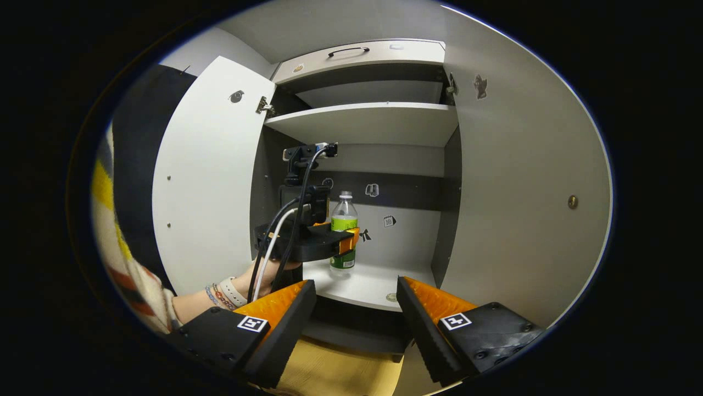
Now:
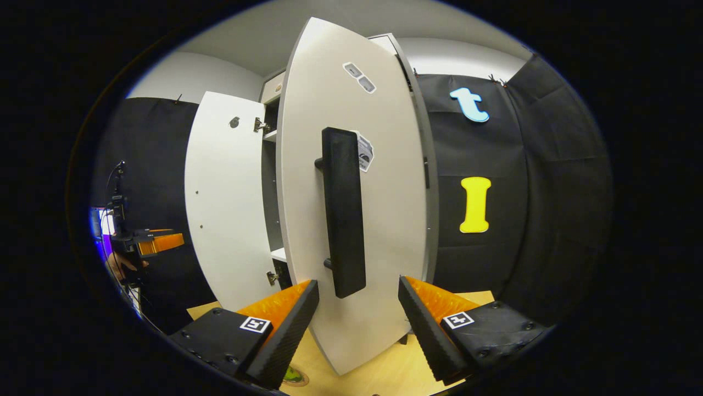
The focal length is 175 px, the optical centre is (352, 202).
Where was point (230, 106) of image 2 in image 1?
[237, 77]
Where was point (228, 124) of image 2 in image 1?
[229, 97]
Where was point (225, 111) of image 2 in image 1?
[229, 82]
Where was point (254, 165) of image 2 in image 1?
[248, 154]
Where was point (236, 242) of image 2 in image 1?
[213, 249]
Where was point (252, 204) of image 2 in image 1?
[238, 202]
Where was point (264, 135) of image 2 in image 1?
[267, 119]
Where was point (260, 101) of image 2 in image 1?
[272, 79]
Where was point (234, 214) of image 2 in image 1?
[214, 213]
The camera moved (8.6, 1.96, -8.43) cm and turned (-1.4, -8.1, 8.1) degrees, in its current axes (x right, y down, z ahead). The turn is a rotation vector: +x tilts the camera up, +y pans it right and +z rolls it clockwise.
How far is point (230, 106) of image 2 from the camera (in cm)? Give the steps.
Same point in image 1: (237, 77)
Lens distortion: too large to triangulate
Estimated depth ~ 36.3 cm
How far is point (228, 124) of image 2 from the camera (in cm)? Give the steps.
Same point in image 1: (229, 97)
Lens distortion: too large to triangulate
Estimated depth ~ 37.5 cm
